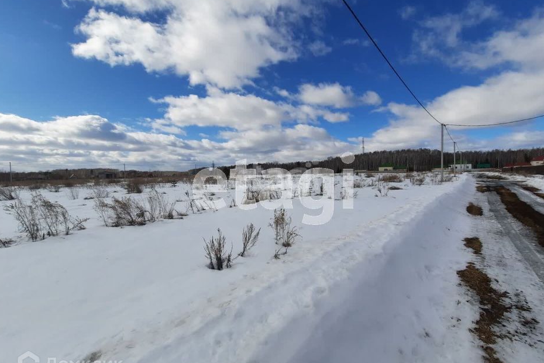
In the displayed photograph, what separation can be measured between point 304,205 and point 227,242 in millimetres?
4610

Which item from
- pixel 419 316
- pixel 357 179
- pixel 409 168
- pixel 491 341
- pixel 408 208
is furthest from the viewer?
pixel 409 168

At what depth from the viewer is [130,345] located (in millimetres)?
1828

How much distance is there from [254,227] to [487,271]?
172 inches

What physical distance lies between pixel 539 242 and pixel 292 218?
5265 mm

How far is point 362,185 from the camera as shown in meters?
16.6

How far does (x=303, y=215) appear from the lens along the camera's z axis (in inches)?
278

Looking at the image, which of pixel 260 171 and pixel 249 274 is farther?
pixel 260 171

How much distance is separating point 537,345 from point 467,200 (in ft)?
34.3

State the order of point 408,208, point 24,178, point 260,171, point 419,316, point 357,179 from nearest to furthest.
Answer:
point 419,316 → point 408,208 → point 357,179 → point 260,171 → point 24,178

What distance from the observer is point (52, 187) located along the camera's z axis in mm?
19523

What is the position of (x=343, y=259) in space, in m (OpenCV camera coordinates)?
(1.10, 1.20, 3.42)

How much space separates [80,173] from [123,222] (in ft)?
200

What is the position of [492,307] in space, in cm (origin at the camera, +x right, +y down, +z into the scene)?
(253, 144, 255)

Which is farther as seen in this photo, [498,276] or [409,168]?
[409,168]

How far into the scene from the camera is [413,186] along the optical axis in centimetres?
1679

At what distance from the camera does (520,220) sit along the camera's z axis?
6235mm

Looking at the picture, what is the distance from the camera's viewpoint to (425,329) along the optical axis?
2341 mm

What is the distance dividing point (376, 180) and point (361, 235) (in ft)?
65.8

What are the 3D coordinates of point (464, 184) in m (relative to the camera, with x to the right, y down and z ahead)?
(15.35, 0.22, 17.67)

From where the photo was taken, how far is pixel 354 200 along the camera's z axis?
391 inches

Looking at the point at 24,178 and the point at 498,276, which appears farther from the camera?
the point at 24,178

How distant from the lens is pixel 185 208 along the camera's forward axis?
29.4 ft
